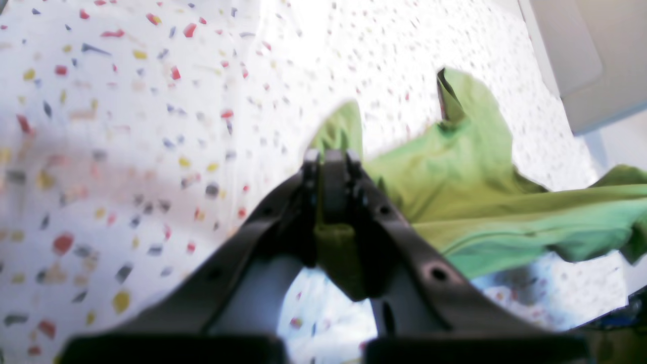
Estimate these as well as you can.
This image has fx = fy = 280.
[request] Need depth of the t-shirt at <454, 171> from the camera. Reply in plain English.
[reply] The t-shirt at <454, 171> sits about 0.407 m away.
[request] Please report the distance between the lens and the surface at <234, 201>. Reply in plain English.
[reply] It's roughly 0.269 m from the lens.
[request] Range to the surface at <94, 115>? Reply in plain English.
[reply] Approximately 0.240 m.
